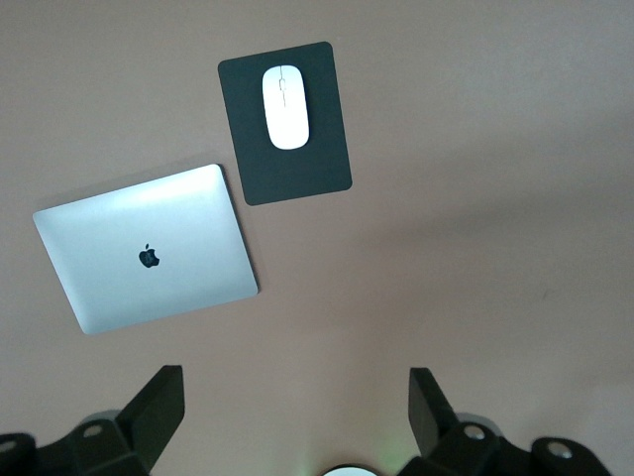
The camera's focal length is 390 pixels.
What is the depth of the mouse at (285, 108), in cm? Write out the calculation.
Physical span ≈ 11.3 cm
Edges: (280, 66), (290, 149)
Apparent span = √((290 − 280)² + (149 − 66)²) = 84 px
Distance from the camera = focal length × physical span / apparent span = 390 × 11.3 / 84 = 52.5 cm
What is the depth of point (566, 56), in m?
0.539
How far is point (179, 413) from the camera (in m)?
0.148
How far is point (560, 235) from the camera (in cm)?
59.9
